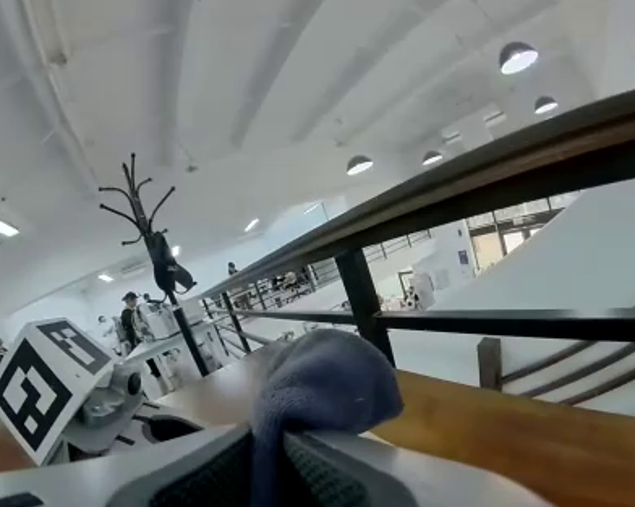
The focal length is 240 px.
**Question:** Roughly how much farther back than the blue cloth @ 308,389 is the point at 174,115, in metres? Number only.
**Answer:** 3.36

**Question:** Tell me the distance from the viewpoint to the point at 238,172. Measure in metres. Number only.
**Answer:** 5.21

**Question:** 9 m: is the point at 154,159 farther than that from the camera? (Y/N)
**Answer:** N

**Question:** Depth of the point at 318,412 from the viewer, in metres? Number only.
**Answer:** 0.09

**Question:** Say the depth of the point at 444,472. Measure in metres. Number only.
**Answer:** 0.05

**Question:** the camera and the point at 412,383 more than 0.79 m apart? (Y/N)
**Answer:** N

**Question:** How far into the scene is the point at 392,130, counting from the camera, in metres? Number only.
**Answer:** 6.34

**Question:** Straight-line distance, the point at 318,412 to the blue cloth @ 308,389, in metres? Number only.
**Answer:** 0.01

